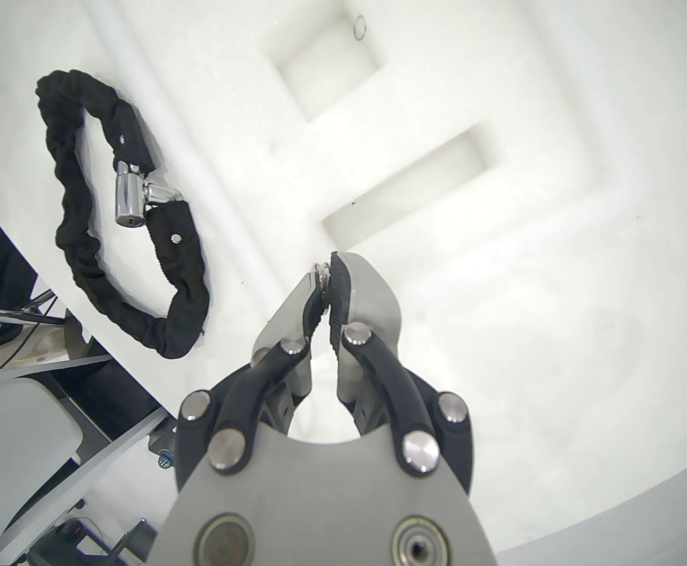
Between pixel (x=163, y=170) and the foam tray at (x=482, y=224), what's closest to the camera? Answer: the foam tray at (x=482, y=224)
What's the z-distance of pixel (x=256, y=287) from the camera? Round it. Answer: 9 inches
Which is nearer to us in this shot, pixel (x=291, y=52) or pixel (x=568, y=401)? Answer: pixel (x=291, y=52)
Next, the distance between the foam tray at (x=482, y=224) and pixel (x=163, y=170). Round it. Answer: 9 inches
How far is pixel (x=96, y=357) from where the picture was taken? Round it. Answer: 24 inches
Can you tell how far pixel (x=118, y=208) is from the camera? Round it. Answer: 7 inches
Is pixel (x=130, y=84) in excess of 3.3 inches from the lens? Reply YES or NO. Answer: YES
